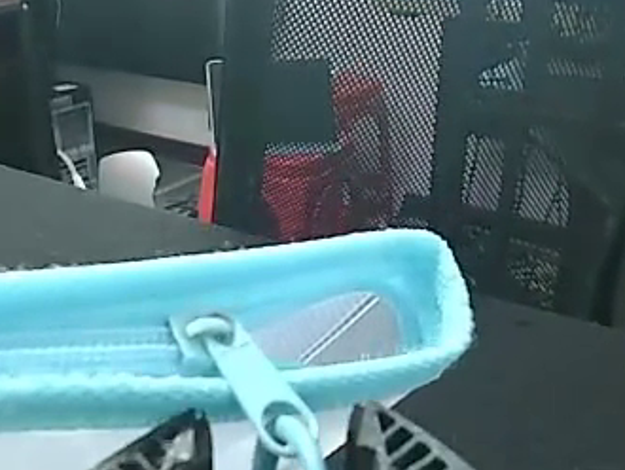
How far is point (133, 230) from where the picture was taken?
56.7 centimetres

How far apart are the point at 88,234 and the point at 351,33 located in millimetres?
260

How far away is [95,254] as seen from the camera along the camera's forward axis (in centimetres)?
53.1

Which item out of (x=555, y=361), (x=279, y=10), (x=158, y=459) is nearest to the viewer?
(x=158, y=459)

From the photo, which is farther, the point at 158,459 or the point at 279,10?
the point at 279,10

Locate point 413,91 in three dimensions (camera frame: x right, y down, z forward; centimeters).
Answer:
(7.9, -11.1, 68.0)

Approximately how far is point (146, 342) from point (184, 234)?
1.417ft

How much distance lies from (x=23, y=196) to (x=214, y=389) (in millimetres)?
517

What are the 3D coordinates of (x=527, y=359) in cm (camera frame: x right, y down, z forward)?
(10.4, 6.0, 41.5)

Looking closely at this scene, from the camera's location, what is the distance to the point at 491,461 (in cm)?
35.1

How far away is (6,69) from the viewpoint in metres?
2.153

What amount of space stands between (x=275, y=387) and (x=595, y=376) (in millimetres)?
307

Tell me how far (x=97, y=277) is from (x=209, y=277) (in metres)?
0.020

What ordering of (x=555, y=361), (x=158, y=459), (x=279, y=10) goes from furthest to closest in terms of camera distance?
(x=279, y=10)
(x=555, y=361)
(x=158, y=459)

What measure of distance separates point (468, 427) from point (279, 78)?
394 millimetres

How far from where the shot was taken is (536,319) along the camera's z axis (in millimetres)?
447

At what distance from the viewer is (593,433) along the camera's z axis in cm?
36.7

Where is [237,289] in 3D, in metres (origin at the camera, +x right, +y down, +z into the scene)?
(-0.013, 0.009, 0.150)

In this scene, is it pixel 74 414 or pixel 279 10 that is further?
pixel 279 10

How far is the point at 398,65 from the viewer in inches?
26.51

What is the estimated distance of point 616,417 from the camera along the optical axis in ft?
1.232

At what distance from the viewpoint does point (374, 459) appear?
12.0 centimetres

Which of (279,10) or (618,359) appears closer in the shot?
(618,359)
